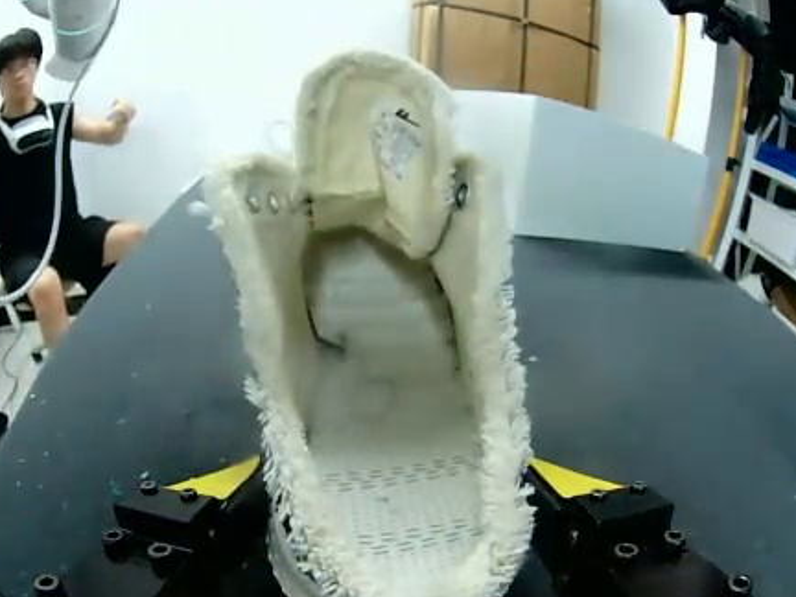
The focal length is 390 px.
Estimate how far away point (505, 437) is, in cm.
9.5
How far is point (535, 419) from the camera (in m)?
0.17
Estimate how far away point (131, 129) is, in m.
1.18
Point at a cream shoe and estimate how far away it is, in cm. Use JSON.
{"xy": [387, 443], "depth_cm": 13.3}
